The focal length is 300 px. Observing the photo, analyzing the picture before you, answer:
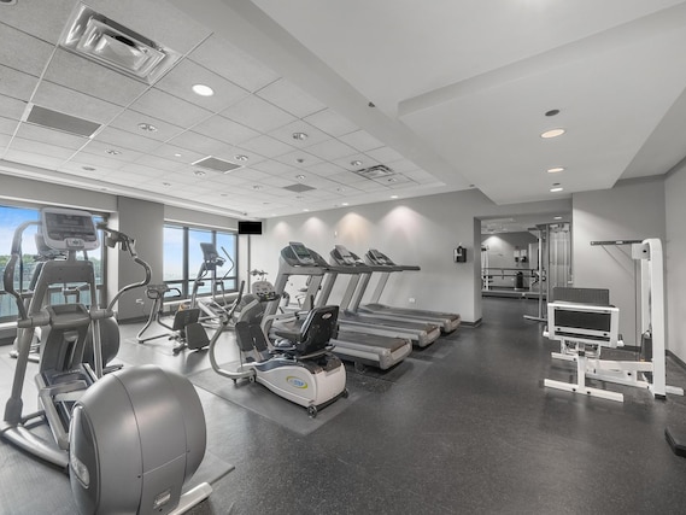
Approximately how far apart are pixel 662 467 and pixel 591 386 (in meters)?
1.54

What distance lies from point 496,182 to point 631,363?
2893 mm

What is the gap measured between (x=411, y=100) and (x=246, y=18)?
142cm

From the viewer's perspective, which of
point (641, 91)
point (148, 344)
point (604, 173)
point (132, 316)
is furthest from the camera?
point (132, 316)

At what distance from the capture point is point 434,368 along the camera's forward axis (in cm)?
416

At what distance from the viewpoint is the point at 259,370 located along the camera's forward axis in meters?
3.47

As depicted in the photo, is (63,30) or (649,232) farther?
(649,232)

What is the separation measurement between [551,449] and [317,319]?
224 centimetres

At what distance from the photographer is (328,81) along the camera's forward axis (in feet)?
9.06

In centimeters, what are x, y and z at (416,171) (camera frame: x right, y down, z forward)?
(133, -155, 539)

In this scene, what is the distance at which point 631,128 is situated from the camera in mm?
2814

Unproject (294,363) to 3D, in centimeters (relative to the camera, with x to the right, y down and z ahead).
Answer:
(-50, 111, 311)

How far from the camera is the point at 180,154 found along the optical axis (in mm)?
4536

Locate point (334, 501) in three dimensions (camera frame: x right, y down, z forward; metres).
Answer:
(-0.05, 1.49, 1.83)

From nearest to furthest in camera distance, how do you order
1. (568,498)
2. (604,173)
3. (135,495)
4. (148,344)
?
(135,495) < (568,498) < (604,173) < (148,344)

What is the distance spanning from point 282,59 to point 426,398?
11.6 ft

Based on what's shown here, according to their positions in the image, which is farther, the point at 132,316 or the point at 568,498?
the point at 132,316

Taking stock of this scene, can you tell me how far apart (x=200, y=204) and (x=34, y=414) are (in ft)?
21.2

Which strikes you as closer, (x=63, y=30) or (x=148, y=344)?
(x=63, y=30)

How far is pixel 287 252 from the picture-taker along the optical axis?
3876 millimetres

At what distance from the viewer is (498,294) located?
38.7 feet

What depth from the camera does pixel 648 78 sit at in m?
2.09

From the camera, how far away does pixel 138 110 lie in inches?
128
